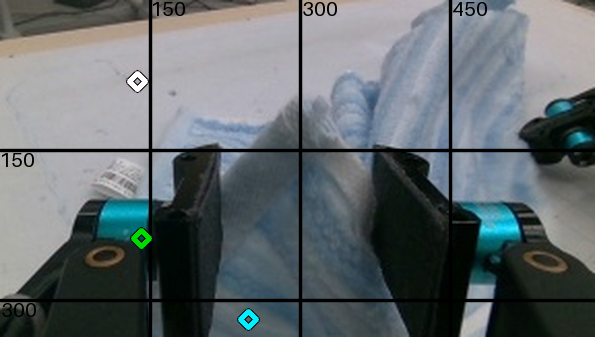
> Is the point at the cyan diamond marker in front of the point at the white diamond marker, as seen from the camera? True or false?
true
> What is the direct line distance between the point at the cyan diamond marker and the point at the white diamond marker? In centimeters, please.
about 22.2 centimeters
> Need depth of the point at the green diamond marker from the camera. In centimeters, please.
about 7.6 centimeters
